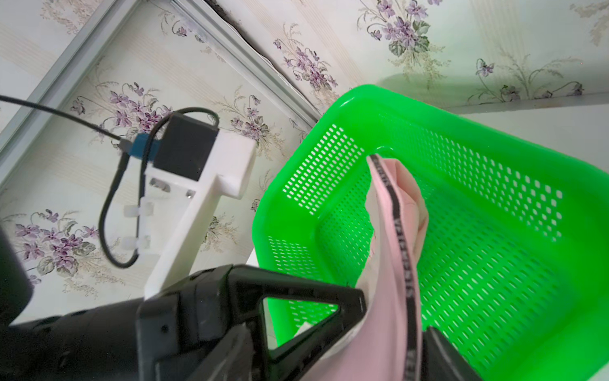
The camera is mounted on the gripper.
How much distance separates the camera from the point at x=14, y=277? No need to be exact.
0.12 m.
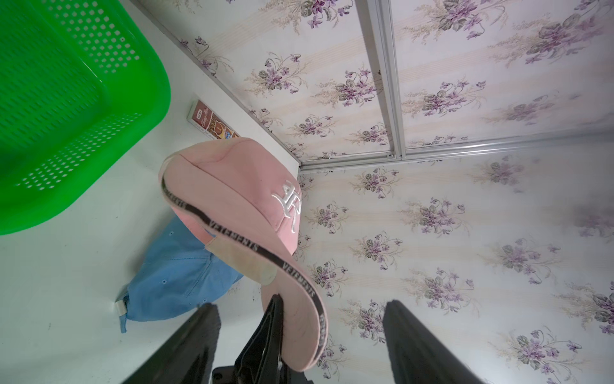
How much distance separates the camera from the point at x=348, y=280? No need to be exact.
0.78 m.
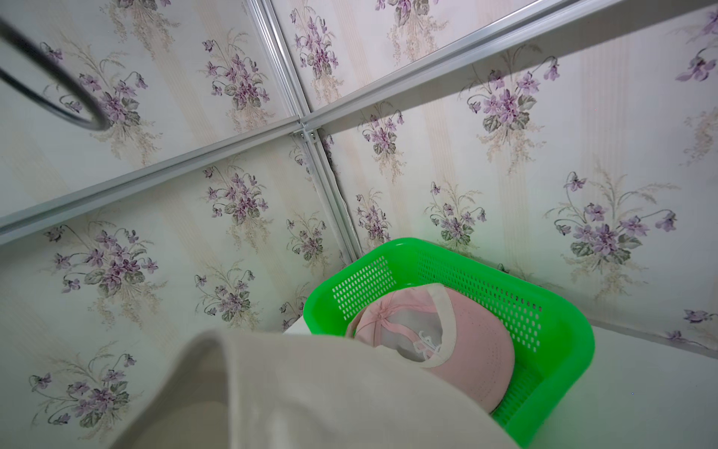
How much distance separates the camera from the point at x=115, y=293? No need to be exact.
0.43 m.
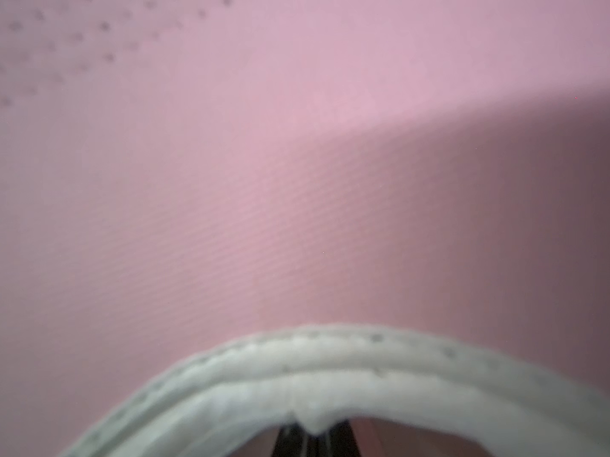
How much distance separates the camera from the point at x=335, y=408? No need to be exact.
0.08 m.
